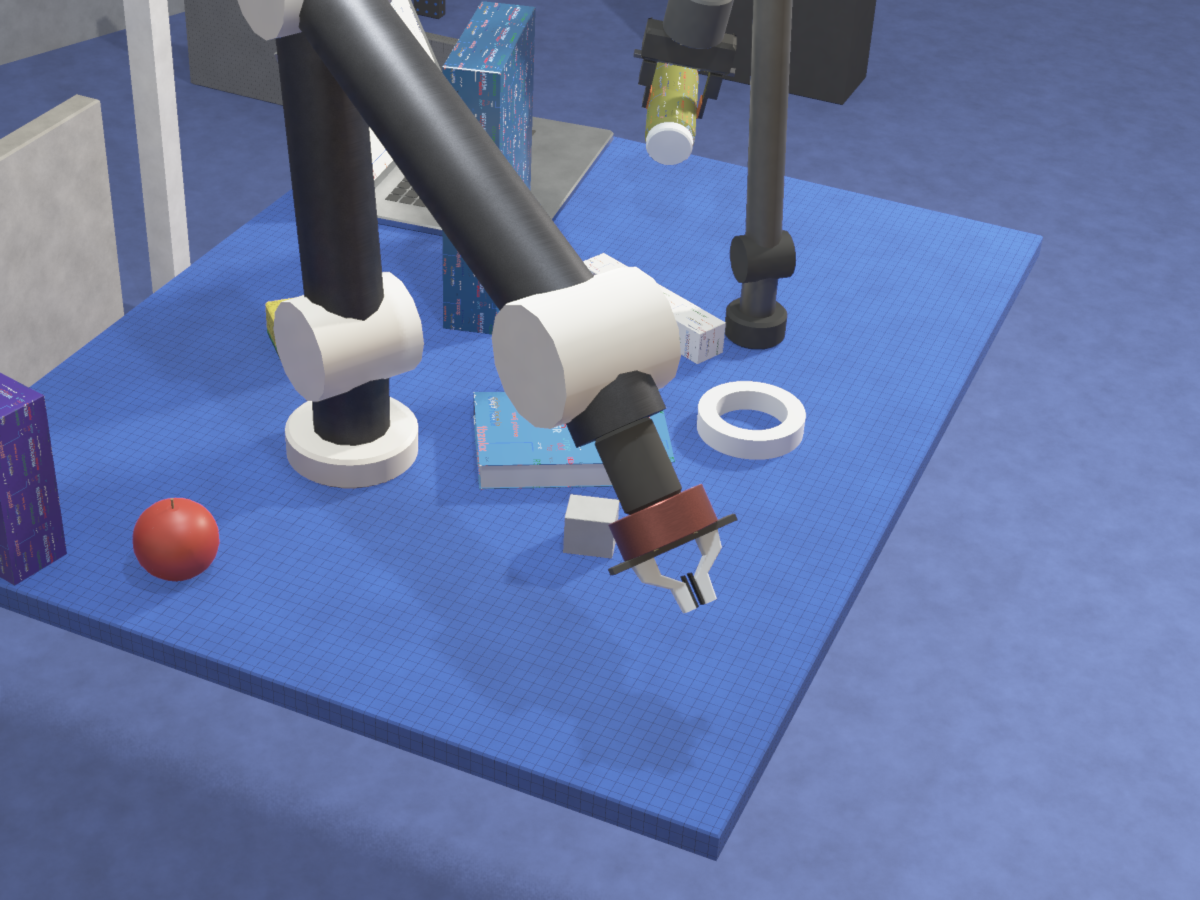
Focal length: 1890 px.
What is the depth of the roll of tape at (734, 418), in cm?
196.2
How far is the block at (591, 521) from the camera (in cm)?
182.5
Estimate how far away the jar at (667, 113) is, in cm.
228.4
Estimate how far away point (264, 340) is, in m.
2.111
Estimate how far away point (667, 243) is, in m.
2.340
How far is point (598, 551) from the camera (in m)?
1.811
